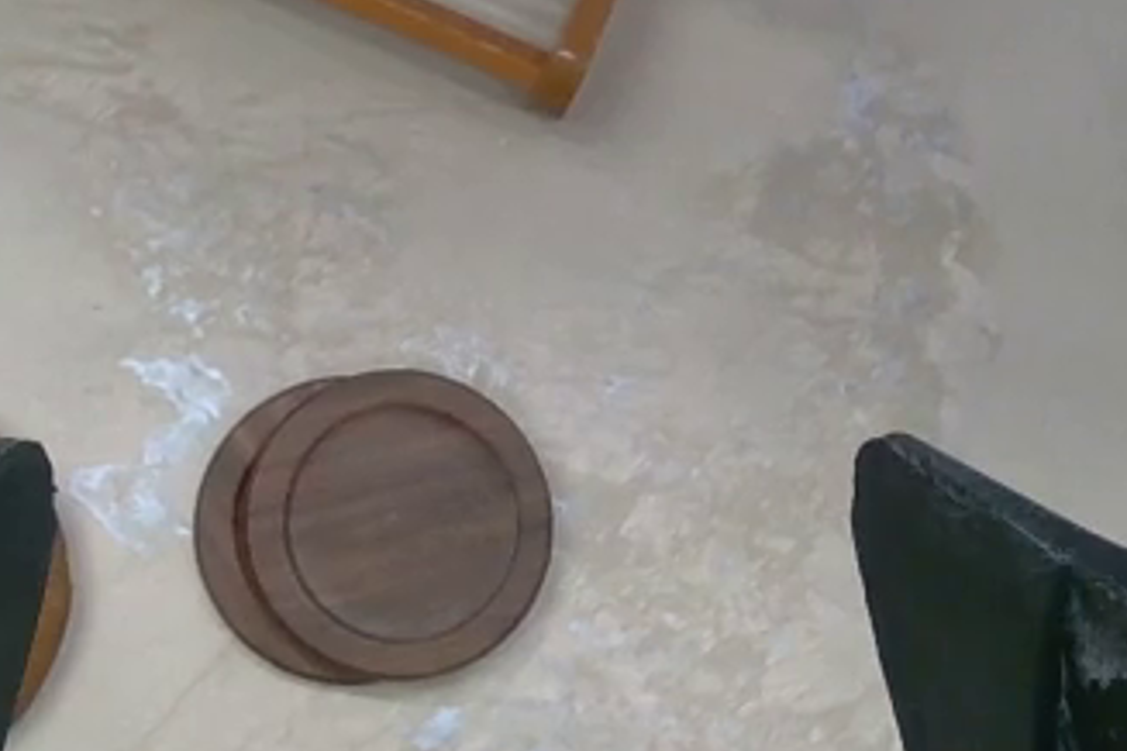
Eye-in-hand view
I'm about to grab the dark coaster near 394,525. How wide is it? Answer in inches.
3.5

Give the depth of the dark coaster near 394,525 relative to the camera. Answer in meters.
0.395

